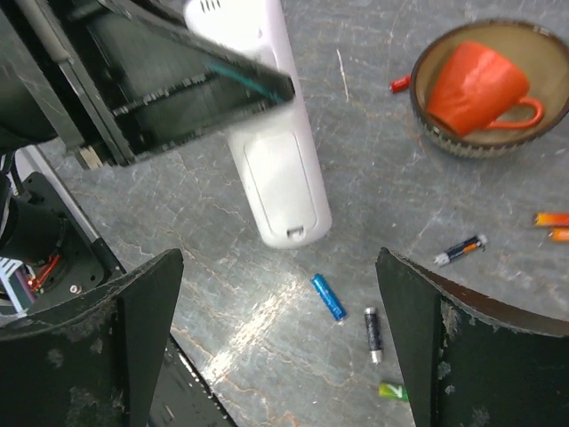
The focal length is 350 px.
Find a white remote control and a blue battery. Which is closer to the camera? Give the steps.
White remote control: at (271, 144), depth: about 17.8 cm
Blue battery: at (326, 294), depth: about 29.6 cm
Compare the depths: 17.8 < 29.6
Answer: white remote control
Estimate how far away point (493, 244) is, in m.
0.279
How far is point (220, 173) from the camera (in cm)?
37.4
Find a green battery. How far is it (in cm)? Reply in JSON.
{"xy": [389, 390], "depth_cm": 26.1}
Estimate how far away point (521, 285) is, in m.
0.265
